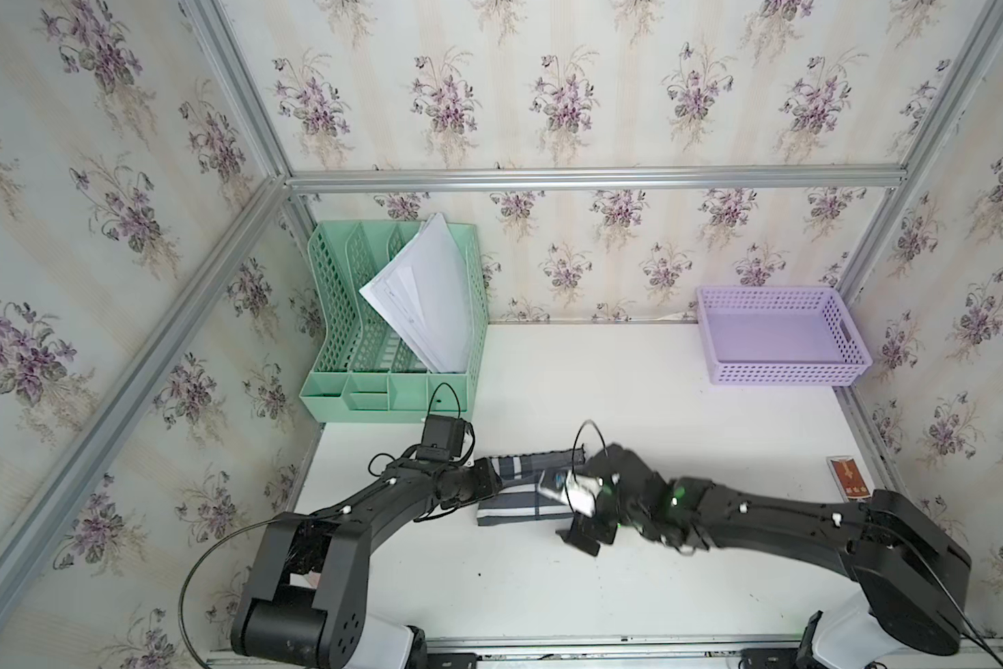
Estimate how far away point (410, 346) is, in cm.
99.1
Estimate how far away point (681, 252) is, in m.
1.14
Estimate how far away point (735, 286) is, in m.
1.21
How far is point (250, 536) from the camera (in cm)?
88.1
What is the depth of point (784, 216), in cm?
107.0
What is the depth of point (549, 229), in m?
1.08
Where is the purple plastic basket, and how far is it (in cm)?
(752, 335), 123.5 cm
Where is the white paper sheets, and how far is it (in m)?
(420, 290), 0.970 m
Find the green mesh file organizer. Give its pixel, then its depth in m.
(366, 368), 1.101 m
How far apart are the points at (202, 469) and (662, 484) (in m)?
0.71
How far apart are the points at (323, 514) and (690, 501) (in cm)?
41.0
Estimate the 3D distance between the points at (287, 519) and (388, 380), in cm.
56.8
